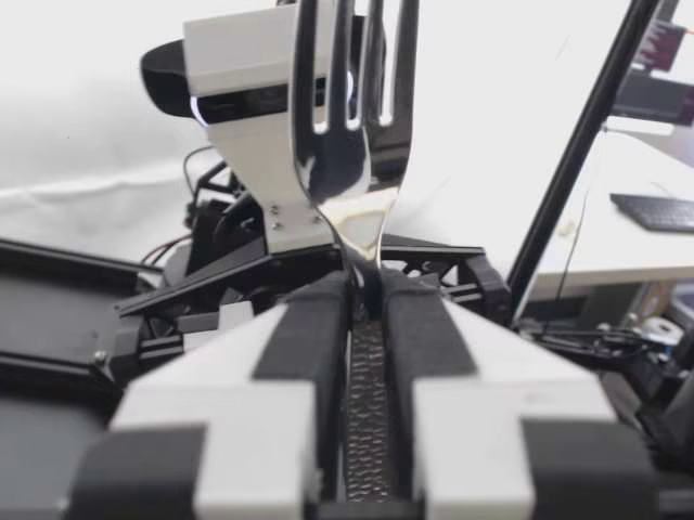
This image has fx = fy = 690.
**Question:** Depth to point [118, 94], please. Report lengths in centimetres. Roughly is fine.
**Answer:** 69

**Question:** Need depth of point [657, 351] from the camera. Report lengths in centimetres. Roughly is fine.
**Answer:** 73

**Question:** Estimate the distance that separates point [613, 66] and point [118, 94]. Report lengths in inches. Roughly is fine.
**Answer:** 19

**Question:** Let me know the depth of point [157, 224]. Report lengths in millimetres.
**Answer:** 755

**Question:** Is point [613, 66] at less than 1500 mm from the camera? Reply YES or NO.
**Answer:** YES.

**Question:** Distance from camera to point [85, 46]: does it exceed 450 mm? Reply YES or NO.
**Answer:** YES.

